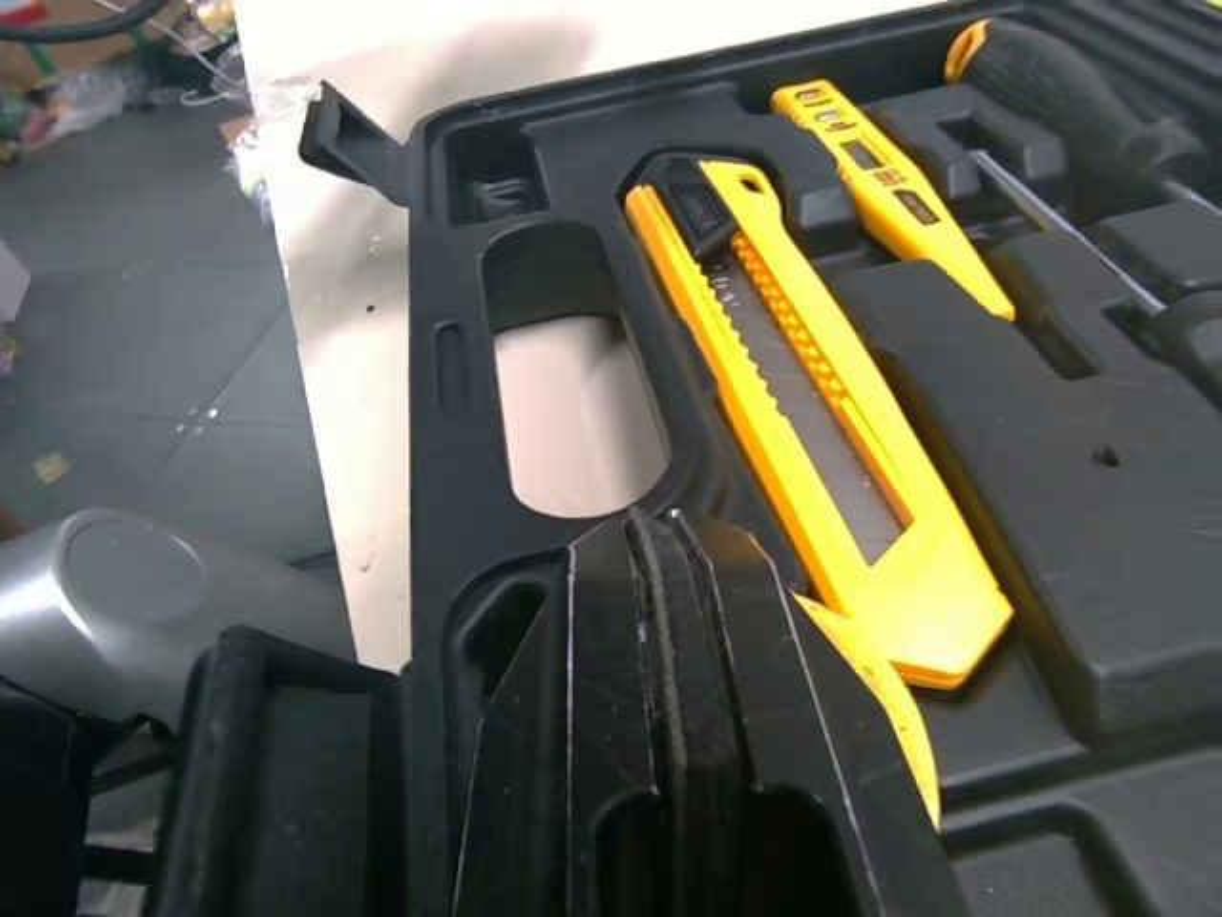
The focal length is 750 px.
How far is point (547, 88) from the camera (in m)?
0.211
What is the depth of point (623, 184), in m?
0.184
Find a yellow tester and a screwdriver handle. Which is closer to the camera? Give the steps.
Yellow tester: pixel (905, 214), depth ~ 16.3 cm
Screwdriver handle: pixel (1020, 65), depth ~ 18.9 cm
Comparison: 16.3 < 18.9
Closer to the camera: yellow tester
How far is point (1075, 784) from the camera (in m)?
0.091
